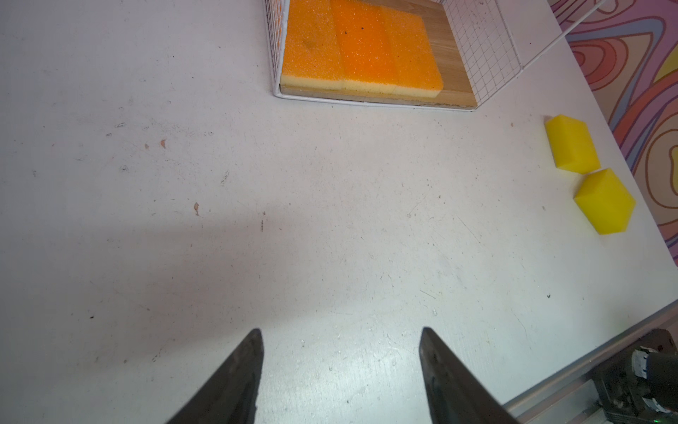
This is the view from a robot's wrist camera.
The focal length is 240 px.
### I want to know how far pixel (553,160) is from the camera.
0.409 m

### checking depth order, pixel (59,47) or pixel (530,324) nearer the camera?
pixel (59,47)

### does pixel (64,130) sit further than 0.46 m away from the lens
no

